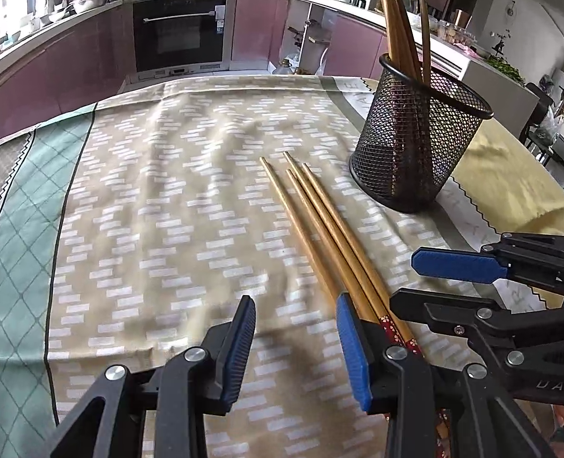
How far does point 314,57 lie from the point of view of this shot? Roughly is fine. Tell me briefly.

About 149 cm from the camera.

How far apart are point 314,57 and point 489,55 in real space, point to point? Roughly is fine. Tell me briefly.

Around 170 cm.

Work out how far point 291,55 is from the camera's viewpoint. Roughly is fine. Tell me briefly.

I'd estimate 172 cm.

Tell me the distance from the viewpoint to point 240,82. Roughly is fine. Tell me briefly.

The camera is 29 cm from point 240,82.

Looking at this photo, is point 366,44 farther from the camera than point 489,55?

no

Quick one: depth of point 78,104? Roughly is fine. Tell me briefly.

Around 92 cm.

how far away is point 78,104 from point 291,55
Roughly is fine. Tell me briefly.

Around 146 cm.

